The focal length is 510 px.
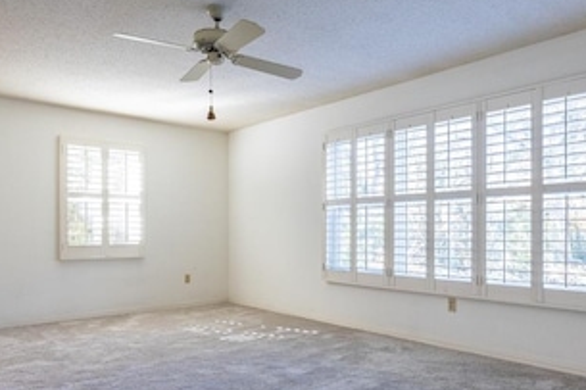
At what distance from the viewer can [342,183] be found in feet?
19.1

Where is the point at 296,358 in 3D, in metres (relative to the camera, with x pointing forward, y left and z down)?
(4.26, -0.03, 1.41)

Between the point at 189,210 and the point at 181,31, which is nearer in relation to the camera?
the point at 181,31

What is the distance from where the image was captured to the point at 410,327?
5007 mm

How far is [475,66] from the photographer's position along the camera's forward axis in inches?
183

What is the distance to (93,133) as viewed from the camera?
632 cm

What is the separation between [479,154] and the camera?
4.50 m

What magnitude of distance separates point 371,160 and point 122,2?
296 cm

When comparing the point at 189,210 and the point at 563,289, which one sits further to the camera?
the point at 189,210

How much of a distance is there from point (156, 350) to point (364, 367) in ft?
6.13

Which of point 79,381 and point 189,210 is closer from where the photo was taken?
point 79,381

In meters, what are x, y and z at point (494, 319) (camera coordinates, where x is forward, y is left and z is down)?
(4.34, -1.74, 1.09)

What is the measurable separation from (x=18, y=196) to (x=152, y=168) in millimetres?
1666

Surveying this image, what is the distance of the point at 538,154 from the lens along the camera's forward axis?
409cm

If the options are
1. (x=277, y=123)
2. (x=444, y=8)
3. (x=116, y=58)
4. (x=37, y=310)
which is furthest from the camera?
(x=277, y=123)

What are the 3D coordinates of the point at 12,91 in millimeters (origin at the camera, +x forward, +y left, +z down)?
(5469, 2935, -1056)

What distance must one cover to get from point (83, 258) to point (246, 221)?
221cm

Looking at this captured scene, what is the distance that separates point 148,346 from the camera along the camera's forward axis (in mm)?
4638

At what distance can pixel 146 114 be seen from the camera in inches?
253

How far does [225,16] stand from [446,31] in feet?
5.40

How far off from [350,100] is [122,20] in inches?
112

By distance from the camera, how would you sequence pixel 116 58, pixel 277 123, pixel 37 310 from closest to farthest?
pixel 116 58
pixel 37 310
pixel 277 123

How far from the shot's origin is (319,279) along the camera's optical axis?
605 centimetres
